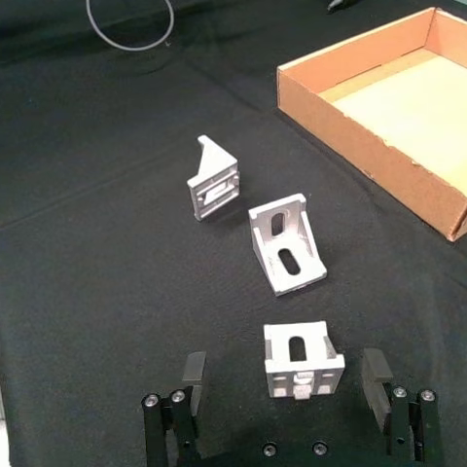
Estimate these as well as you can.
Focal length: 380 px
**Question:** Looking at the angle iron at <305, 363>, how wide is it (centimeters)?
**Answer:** Around 3.5 cm, I'd say.

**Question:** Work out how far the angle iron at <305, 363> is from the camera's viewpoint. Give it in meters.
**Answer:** About 0.169 m.

